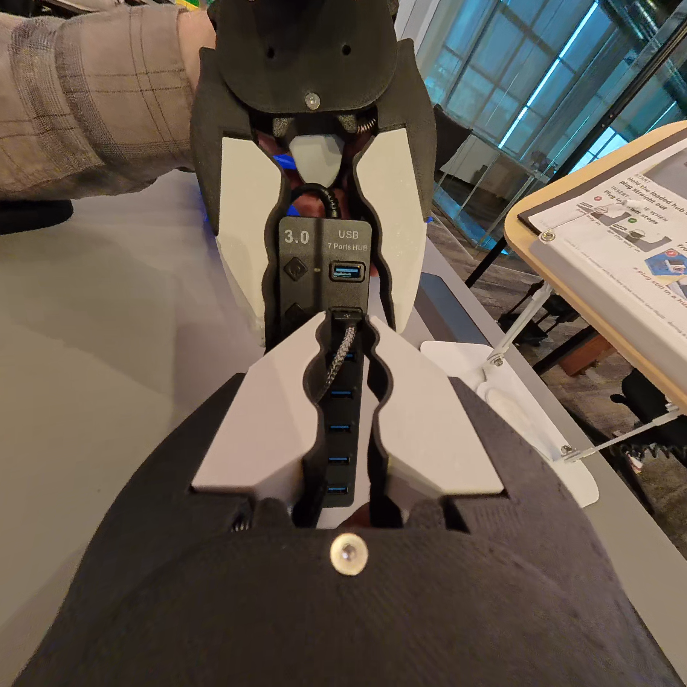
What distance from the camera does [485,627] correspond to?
4.2 cm

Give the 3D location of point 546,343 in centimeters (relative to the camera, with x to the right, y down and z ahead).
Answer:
(172.4, 0.1, 254.4)

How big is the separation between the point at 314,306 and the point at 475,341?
386mm

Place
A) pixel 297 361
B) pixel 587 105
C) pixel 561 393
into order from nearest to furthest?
1. pixel 297 361
2. pixel 561 393
3. pixel 587 105

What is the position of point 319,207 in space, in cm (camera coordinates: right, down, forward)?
(-1.2, -7.1, 15.9)

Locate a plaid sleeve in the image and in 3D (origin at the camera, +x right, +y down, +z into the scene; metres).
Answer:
(84, 102), at (-0.154, -0.144, 0.185)

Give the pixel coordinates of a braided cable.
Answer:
(340,360)

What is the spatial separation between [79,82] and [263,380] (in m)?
0.225

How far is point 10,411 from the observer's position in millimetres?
184

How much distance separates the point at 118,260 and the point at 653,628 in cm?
58.2

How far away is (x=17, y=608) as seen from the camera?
0.451 ft

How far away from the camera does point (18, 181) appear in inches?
8.69

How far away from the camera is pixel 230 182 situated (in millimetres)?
134

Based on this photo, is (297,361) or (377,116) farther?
(377,116)

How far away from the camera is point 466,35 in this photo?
4.194 metres

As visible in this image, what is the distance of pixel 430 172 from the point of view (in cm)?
13.8

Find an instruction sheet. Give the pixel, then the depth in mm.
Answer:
[631, 258], 258 mm

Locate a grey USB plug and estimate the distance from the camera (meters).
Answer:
(345, 314), 0.142 meters

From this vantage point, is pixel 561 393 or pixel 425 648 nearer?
pixel 425 648

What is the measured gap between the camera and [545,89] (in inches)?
187.67

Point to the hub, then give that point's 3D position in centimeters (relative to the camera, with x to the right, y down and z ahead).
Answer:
(322, 258), at (-0.9, -4.0, 14.4)

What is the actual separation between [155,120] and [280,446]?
0.751ft
